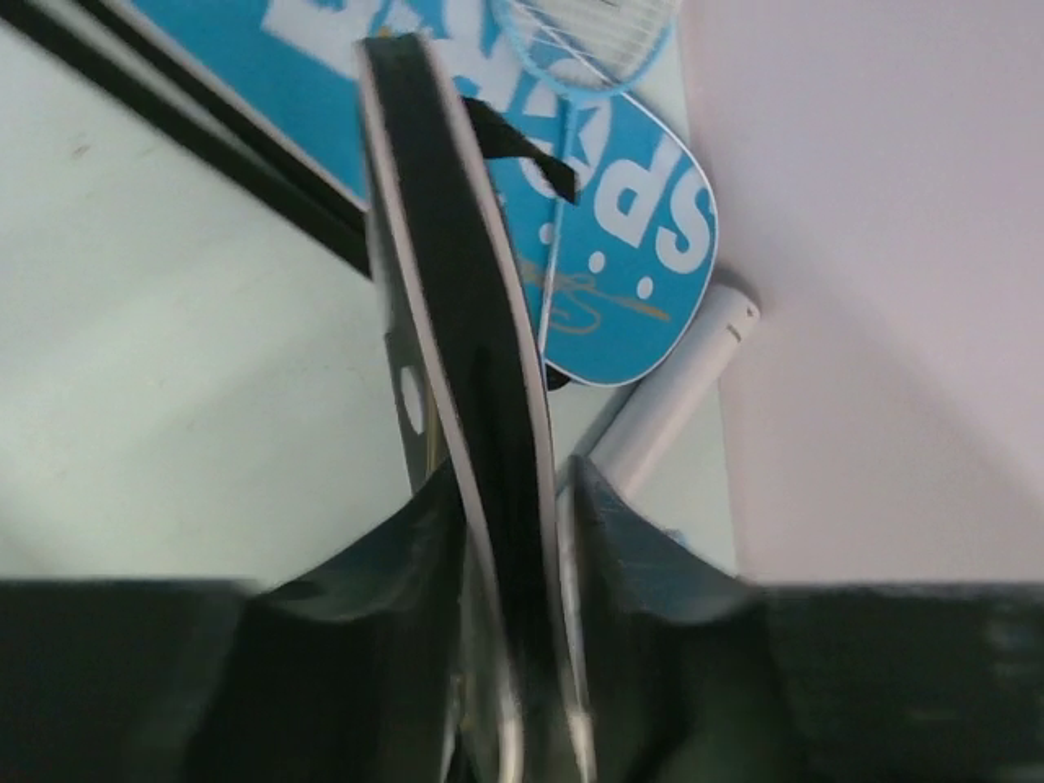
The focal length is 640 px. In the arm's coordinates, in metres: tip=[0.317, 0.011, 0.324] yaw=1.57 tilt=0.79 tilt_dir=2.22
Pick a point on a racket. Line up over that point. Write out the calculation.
Racket: pixel (589, 49)
Going straight down, the gripper lands at: (189, 253)
Offset right in the image ≈ 0.308 m
Offset up in the image ≈ 0.116 m
Image right, in the arm's axes = (cos(yaw), sin(yaw)) = (cos(1.57), sin(1.57)) = (0.001, 1.000)
Image up, in the arm's axes = (-sin(yaw), cos(yaw)) = (-1.000, 0.001)
Move = offset right * image right + offset up * image up = 0.308 * (0.001, 1.000) + 0.116 * (-1.000, 0.001) = (-0.116, 0.308) m
Goal = tip + move = (0.317, 0.011) + (-0.116, 0.308) = (0.201, 0.319) m
Length of the move = sqrt((-0.116)^2 + 0.308^2) = 0.329 m
Lined up already (within 0.02 m)? 0.329 >= 0.02, so no
